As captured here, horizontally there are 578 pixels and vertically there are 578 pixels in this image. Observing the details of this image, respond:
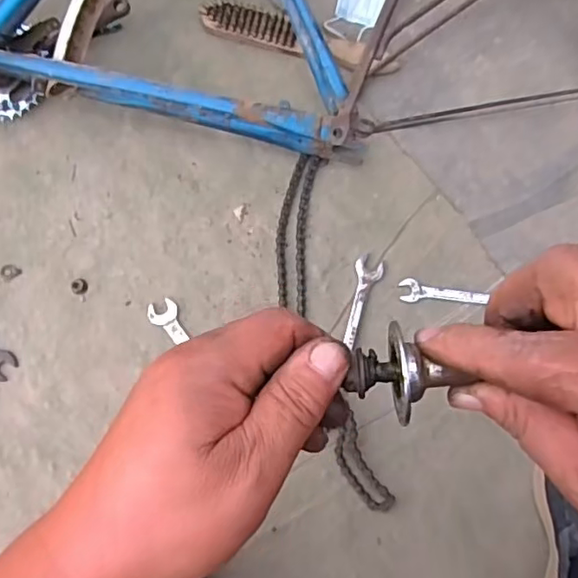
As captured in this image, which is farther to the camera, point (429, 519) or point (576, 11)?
point (576, 11)

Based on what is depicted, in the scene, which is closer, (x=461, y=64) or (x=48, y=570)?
(x=48, y=570)

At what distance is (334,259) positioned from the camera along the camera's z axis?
0.737 metres

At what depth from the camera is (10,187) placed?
0.746 metres

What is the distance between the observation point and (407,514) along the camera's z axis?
693 millimetres

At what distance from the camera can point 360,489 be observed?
2.267ft

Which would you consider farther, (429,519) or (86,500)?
(429,519)

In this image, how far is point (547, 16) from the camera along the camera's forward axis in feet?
2.558

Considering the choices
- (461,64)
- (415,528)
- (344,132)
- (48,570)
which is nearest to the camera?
(48,570)

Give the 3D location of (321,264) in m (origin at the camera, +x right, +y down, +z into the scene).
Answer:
(0.041, -0.030, 0.736)

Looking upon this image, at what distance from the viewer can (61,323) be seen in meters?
0.724

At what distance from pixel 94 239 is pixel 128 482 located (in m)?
0.583

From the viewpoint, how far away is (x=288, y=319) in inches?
9.42

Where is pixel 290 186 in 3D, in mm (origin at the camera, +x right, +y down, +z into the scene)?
(2, -130, 749)

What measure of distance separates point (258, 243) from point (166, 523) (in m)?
0.556

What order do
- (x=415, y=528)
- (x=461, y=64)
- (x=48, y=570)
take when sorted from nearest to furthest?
(x=48, y=570), (x=415, y=528), (x=461, y=64)

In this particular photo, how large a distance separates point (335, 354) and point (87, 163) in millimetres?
618

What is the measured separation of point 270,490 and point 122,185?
0.610 meters

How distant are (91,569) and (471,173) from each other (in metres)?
0.672

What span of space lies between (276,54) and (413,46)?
0.175 meters

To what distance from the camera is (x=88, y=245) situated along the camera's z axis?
0.737 metres

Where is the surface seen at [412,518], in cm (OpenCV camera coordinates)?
(14.5, 26.9, 69.4)

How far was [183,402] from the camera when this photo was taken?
0.207 m
